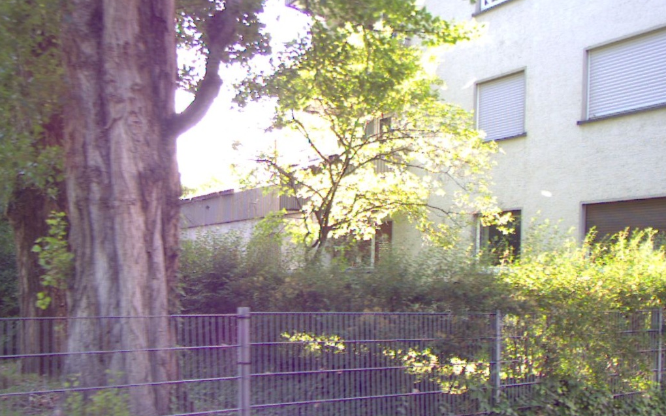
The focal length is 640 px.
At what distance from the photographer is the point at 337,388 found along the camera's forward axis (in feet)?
20.3

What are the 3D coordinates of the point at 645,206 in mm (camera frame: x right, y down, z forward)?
(5280, 34, 12126)

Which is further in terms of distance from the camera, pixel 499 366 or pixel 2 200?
pixel 2 200

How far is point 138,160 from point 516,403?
3889mm

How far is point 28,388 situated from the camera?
6134 millimetres

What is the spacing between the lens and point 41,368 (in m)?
7.50

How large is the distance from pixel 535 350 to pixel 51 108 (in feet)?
15.4

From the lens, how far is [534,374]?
6.06 m

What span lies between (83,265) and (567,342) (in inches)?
177

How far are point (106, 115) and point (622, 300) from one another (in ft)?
17.6

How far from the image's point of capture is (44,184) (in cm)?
724

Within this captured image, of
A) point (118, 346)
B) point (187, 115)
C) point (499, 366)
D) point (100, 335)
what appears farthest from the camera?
point (499, 366)

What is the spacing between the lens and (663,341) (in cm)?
727

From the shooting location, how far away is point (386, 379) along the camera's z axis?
555 centimetres

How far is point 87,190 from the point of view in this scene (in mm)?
4561

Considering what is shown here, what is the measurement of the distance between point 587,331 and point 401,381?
230cm

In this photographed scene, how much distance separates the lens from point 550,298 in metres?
6.30

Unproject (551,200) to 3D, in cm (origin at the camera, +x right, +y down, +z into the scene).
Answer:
(415, -9, 1339)

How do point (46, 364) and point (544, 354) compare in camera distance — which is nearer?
point (544, 354)

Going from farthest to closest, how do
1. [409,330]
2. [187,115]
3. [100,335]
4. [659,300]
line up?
1. [659,300]
2. [409,330]
3. [187,115]
4. [100,335]

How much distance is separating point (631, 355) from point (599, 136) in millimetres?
6513

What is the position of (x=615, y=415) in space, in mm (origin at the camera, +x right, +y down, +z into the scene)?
(2730, 1968, 6627)

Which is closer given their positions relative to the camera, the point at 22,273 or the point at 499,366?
the point at 499,366
